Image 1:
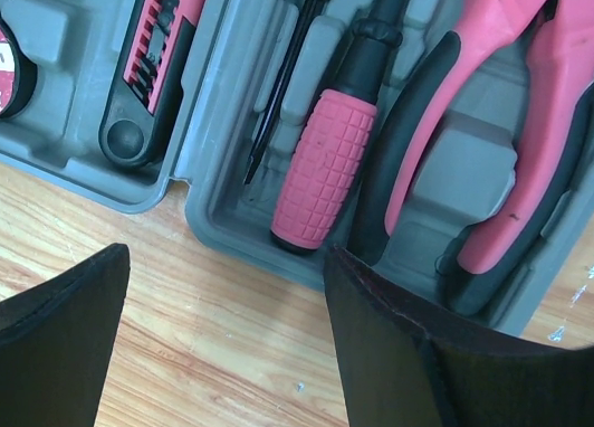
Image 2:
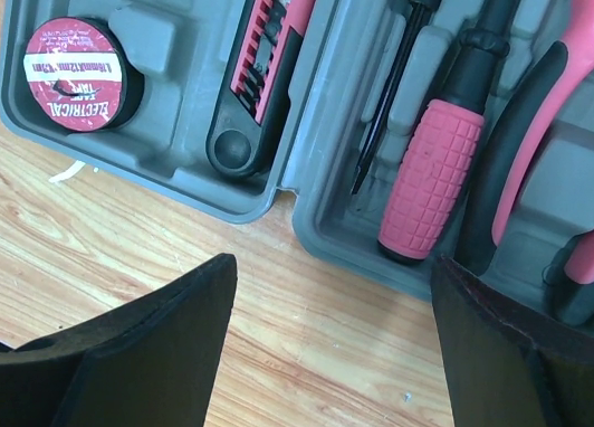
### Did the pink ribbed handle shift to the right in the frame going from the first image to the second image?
yes

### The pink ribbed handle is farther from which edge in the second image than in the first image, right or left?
left

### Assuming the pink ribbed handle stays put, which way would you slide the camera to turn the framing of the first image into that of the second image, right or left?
left

